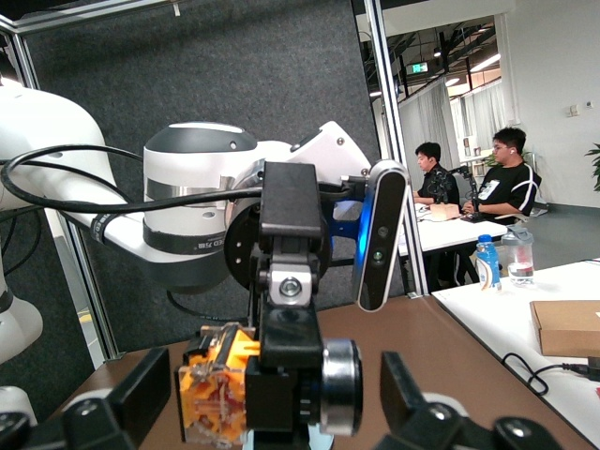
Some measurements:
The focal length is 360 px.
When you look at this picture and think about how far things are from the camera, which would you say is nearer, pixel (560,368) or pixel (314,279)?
pixel (314,279)

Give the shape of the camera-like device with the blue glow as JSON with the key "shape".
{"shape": "elongated with rounded ends"}

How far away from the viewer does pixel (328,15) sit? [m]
roughly 1.283 m

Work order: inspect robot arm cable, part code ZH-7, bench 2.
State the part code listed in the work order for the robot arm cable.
The part code for the robot arm cable is ZH-7.

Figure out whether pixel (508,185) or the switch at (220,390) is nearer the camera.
the switch at (220,390)

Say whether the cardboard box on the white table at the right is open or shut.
The cardboard box is shut.

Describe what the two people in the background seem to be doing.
They seem to be sitting and working at a white table.

